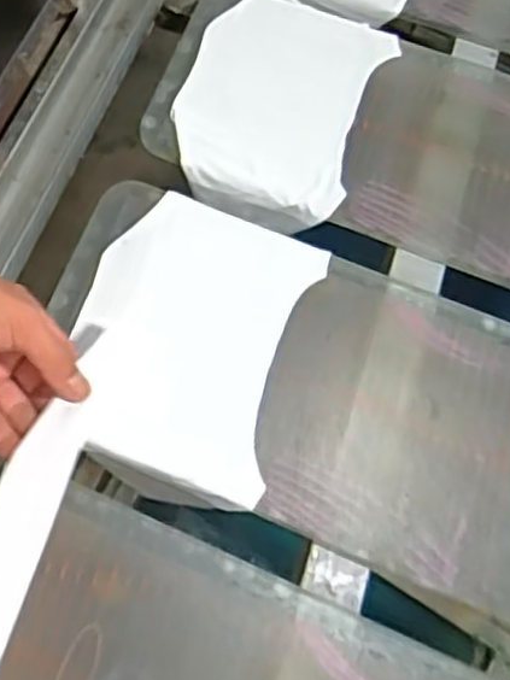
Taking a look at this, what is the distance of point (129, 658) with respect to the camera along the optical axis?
53.4cm

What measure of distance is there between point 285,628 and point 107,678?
113 millimetres

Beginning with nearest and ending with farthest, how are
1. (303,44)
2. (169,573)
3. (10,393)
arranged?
(10,393) → (169,573) → (303,44)

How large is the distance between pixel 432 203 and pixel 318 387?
0.180m

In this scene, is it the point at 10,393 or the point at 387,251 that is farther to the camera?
the point at 387,251

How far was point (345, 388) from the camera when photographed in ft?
1.993

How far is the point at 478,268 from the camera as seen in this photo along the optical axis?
2.127 feet

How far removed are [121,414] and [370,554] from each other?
7.21 inches

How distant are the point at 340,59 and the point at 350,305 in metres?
0.225

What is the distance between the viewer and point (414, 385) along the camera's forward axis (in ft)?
2.022

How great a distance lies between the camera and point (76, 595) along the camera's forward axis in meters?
0.538

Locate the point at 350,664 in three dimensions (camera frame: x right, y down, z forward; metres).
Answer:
(0.051, 0.188, 0.555)

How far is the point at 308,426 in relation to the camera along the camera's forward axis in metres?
0.593

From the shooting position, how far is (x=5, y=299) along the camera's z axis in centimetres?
43.6

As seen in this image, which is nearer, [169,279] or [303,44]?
[169,279]

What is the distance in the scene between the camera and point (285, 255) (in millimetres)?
625

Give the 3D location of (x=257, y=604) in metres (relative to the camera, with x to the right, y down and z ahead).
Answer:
(-0.004, 0.159, 0.557)

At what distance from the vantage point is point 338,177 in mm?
648

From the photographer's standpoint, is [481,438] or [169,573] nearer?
[169,573]

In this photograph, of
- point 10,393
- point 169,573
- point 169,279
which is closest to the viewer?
point 10,393

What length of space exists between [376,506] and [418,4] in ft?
1.459

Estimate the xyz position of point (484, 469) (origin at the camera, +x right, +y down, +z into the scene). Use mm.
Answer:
(150, 79, 607)

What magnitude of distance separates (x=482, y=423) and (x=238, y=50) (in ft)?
1.174
